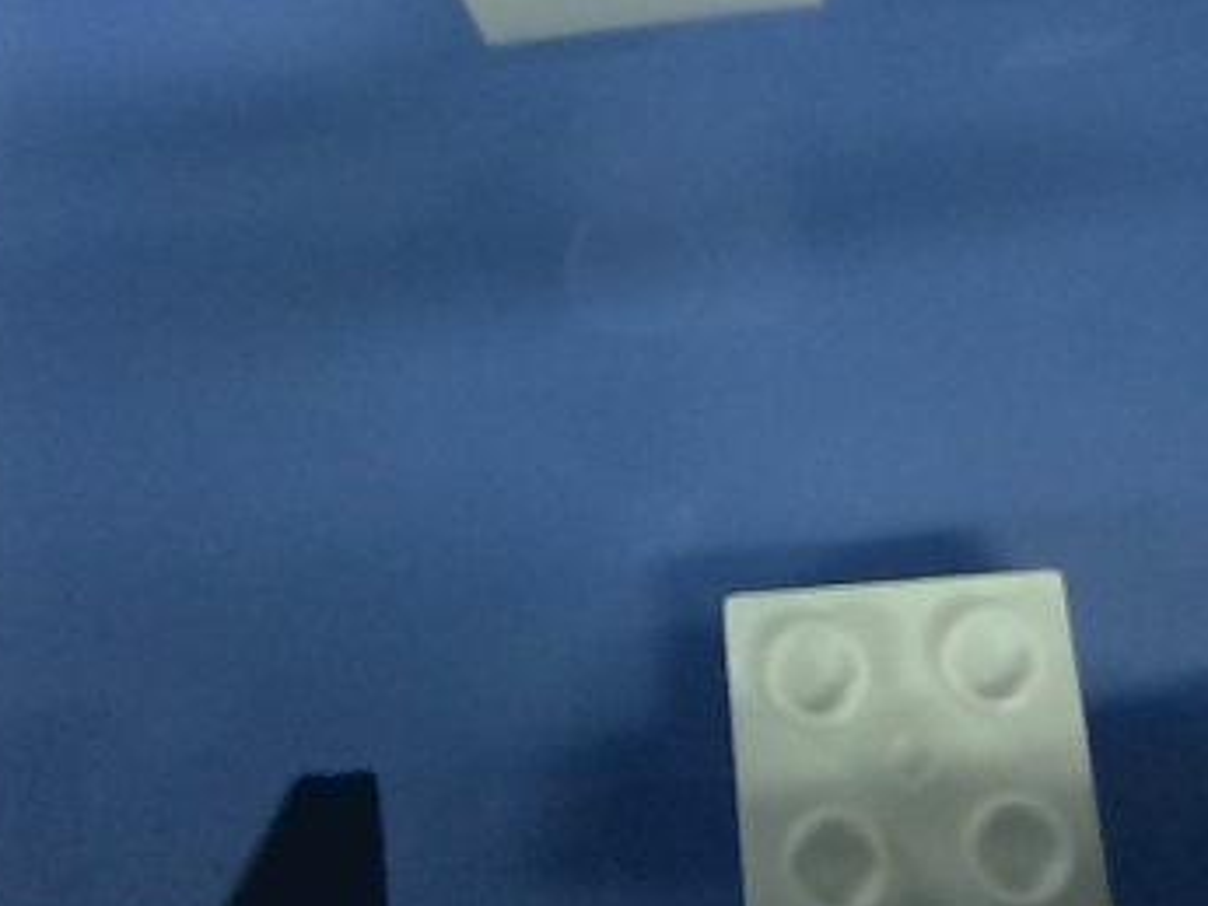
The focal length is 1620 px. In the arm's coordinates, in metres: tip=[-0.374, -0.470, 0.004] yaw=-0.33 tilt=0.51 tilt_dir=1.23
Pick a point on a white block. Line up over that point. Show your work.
White block: at (908, 711)
Spot straight below the gripper: (867, 801)
Offset right in the image: about 0.003 m
Offset up in the image: about 0.006 m
Image right, in the arm's axes = (cos(yaw), sin(yaw)) = (cos(-0.33), sin(-0.33)) = (0.946, -0.324)
Image up, in the arm's axes = (-sin(yaw), cos(yaw)) = (0.324, 0.946)
Move = offset right * image right + offset up * image up = 0.003 * (0.946, -0.324) + 0.006 * (0.324, 0.946) = (0.005, 0.005) m
New position = tip + move = (-0.374, -0.470) + (0.005, 0.005) = (-0.369, -0.465) m
Length of the move = sqrt(0.005^2 + 0.005^2) = 0.007 m
Lined up before moving (within 0.02 m)? 0.007 < 0.02, so yes
